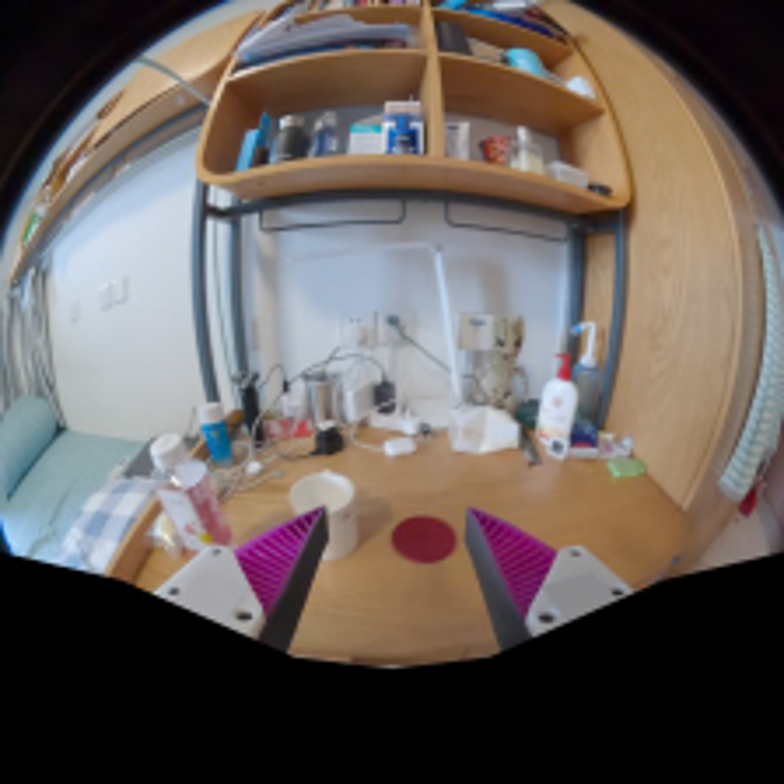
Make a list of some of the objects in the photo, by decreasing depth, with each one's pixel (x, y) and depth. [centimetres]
black power adapter: [383, 393], 64.5 cm
blue bottle: [586, 372], 57.6 cm
white tissue pack: [474, 428], 56.0 cm
black power adapter: [330, 439], 55.9 cm
white pump bottle: [558, 407], 53.4 cm
blue bottle: [211, 418], 46.2 cm
green soap bar: [621, 467], 45.1 cm
blue white box: [365, 138], 37.9 cm
blue bottle: [404, 141], 37.1 cm
white cup: [330, 491], 36.9 cm
red round coaster: [421, 540], 36.8 cm
clear pink bottle: [190, 477], 23.7 cm

